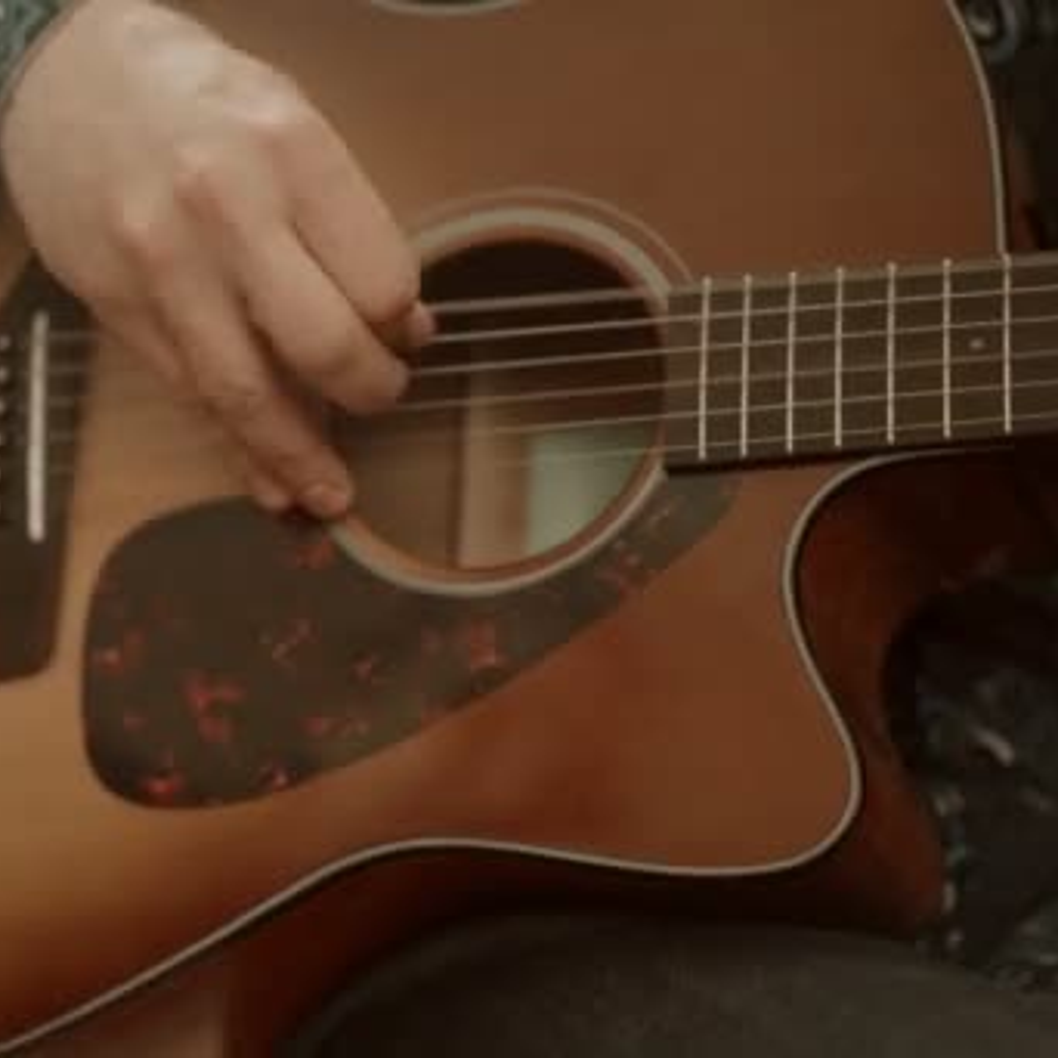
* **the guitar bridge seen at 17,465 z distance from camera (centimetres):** 91.8
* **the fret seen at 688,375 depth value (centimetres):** 84.9
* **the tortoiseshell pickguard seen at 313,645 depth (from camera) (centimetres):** 87.4
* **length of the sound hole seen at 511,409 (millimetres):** 106
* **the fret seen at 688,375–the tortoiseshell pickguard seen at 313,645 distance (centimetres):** 13.4
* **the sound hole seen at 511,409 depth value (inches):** 35.8
